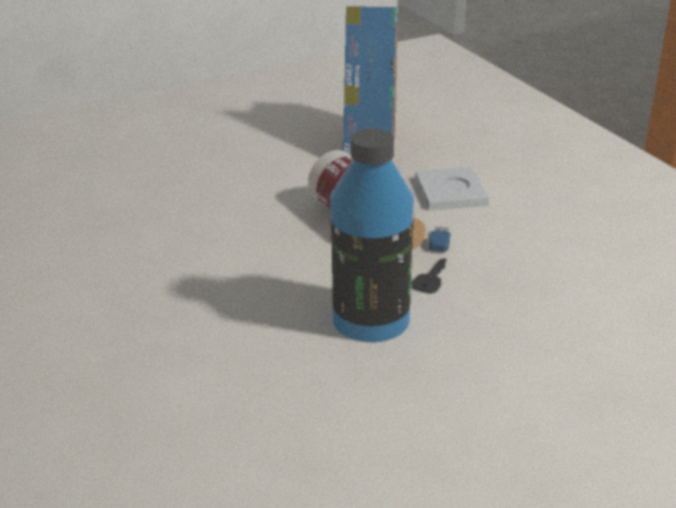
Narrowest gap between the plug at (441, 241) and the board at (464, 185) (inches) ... 1.6
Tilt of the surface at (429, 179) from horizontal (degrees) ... 1
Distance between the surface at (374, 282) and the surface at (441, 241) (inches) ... 5.8
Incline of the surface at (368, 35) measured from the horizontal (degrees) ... 71
